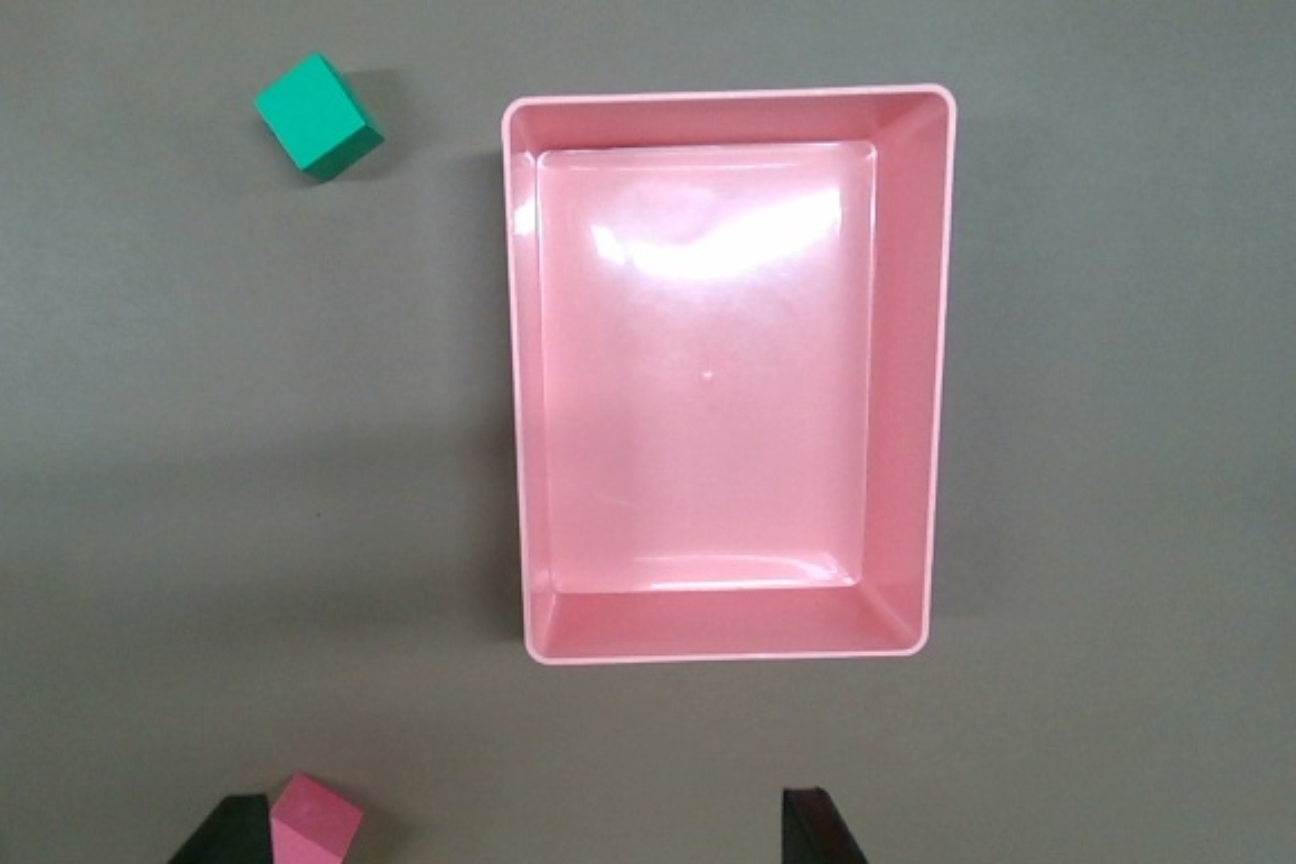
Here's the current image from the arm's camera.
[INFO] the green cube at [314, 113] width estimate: 5.0 cm
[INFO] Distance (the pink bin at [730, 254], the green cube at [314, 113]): 26.9 cm
